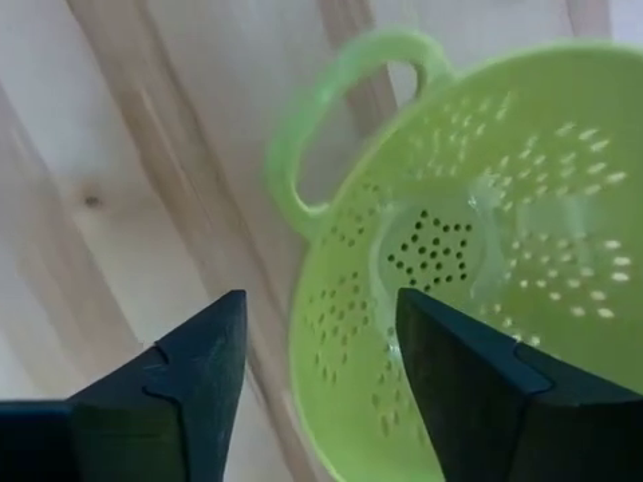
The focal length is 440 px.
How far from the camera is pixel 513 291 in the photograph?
0.197 meters

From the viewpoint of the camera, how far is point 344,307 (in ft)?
0.566

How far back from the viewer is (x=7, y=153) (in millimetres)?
142

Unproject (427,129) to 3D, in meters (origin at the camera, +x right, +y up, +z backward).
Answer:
(0.036, 0.038, -0.151)

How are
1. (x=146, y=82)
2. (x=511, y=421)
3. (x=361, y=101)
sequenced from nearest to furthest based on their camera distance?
(x=511, y=421)
(x=146, y=82)
(x=361, y=101)

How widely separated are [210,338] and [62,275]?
0.369ft

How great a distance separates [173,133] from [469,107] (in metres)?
0.103

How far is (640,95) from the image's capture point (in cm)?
13.1

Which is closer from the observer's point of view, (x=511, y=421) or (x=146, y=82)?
(x=511, y=421)

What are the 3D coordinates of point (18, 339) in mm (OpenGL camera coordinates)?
(-117, -38, -158)

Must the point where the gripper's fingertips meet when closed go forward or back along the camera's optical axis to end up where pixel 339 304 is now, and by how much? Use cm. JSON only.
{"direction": "forward", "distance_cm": 6.1}

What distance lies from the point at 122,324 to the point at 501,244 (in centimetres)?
16.2

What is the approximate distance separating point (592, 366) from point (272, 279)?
0.432ft

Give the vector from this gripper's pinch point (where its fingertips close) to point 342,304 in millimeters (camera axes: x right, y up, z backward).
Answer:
(5, -6, -61)

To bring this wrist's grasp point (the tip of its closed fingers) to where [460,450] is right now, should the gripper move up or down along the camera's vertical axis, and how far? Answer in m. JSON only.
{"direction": "down", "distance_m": 0.019}

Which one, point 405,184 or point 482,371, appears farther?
point 405,184

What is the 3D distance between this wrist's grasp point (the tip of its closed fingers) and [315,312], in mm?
45

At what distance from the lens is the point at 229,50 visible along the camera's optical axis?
0.500ft

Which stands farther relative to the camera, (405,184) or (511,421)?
(405,184)

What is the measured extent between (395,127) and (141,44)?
0.098 meters

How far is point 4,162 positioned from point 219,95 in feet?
0.255

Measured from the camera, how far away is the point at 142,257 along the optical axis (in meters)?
0.163

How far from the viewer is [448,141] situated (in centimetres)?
16.1

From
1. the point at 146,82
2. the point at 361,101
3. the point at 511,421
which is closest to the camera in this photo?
the point at 511,421

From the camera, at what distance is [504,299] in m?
0.198

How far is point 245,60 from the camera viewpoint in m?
0.155

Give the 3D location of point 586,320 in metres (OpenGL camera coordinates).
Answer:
(0.107, -0.032, -0.184)
